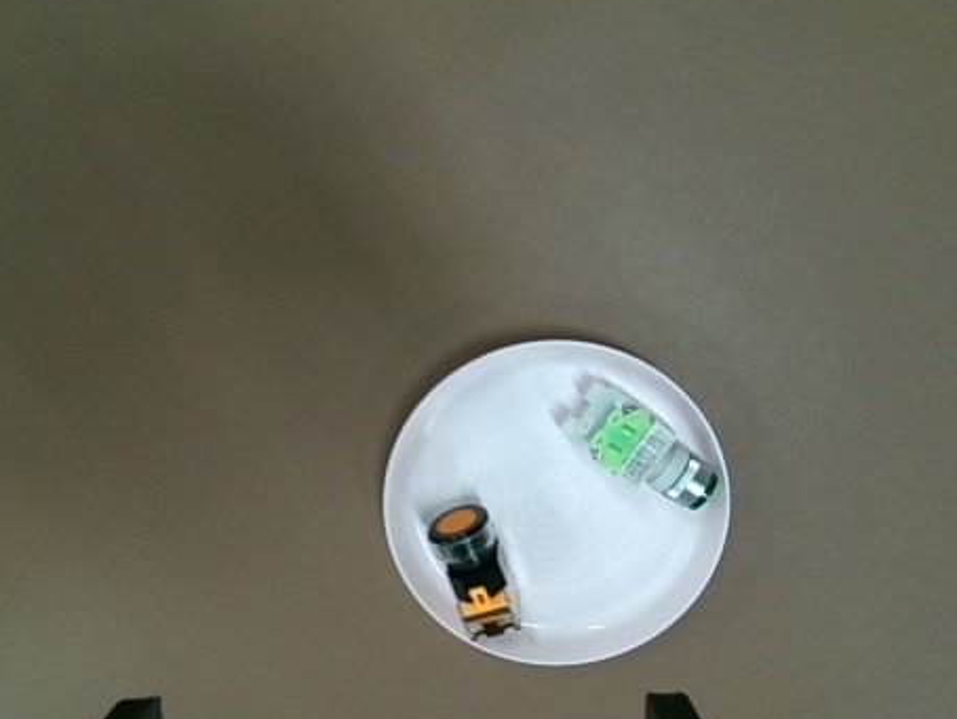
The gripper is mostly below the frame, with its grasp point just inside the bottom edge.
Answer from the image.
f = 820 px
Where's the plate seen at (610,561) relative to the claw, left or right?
right
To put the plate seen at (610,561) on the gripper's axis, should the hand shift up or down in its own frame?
down
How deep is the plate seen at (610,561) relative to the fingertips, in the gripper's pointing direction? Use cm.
roughly 28.7 cm
